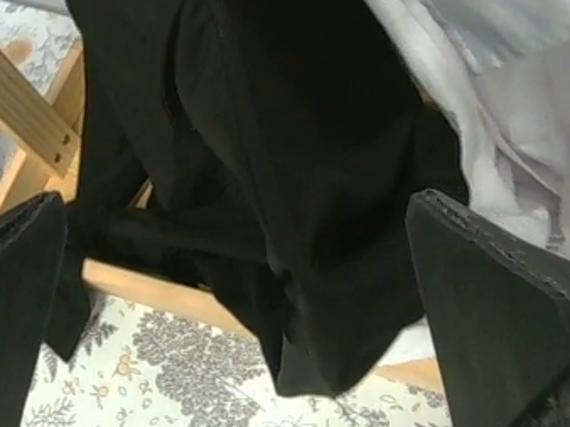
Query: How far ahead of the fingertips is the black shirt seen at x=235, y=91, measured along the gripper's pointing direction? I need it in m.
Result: Around 0.044 m.
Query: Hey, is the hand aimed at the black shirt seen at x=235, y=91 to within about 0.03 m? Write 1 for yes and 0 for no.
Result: 1
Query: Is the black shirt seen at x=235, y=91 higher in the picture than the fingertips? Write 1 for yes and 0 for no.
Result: 1.
